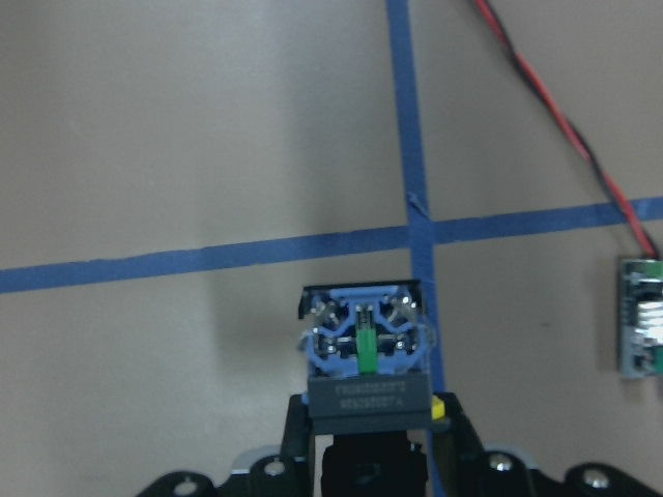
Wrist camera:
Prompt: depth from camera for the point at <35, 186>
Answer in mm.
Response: 201 millimetres

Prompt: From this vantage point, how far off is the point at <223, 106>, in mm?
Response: 206 millimetres

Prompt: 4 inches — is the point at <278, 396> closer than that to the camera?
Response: No

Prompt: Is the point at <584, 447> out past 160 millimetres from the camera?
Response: Yes

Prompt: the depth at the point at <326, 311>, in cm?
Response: 12.9 centimetres

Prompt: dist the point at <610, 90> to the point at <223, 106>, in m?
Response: 0.172 metres

